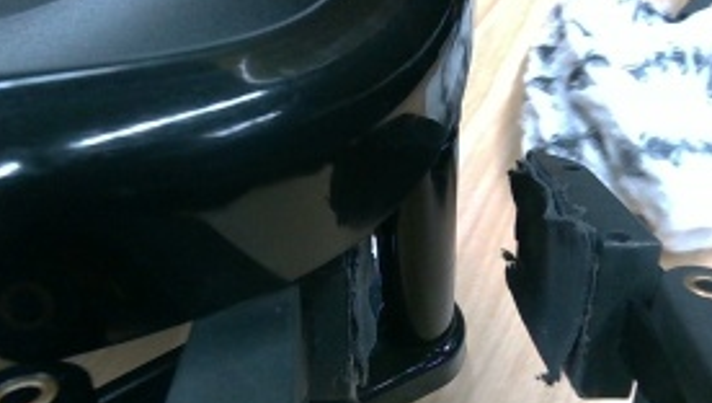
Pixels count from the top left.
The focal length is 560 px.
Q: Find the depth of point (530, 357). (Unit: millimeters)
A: ~141 millimeters
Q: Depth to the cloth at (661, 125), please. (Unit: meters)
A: ~0.156 meters
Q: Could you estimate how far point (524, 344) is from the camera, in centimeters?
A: ~14.4 centimeters
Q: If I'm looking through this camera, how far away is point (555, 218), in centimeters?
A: ~8.4 centimeters
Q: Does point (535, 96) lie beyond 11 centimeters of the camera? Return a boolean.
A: true
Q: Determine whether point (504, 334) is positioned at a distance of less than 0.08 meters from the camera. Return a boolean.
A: false
